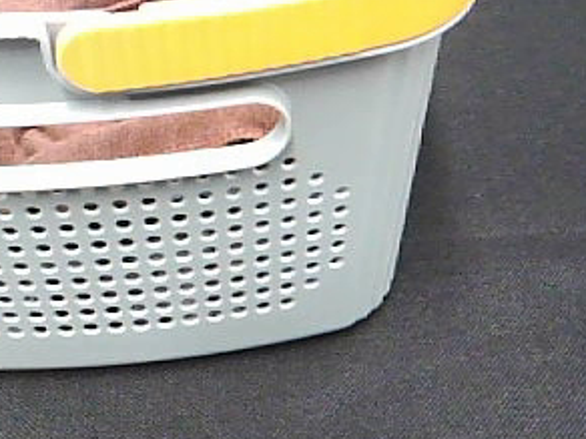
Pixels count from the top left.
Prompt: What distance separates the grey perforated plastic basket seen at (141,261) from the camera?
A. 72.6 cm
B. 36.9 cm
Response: B.

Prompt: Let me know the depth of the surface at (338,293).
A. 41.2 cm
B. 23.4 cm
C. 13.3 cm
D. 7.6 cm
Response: A.

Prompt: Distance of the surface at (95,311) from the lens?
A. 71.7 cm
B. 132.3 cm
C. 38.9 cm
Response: C.

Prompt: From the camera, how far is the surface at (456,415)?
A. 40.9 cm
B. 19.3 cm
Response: A.

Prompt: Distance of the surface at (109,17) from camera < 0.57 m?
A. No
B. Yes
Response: B.

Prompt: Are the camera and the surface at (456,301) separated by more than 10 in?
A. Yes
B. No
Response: A.

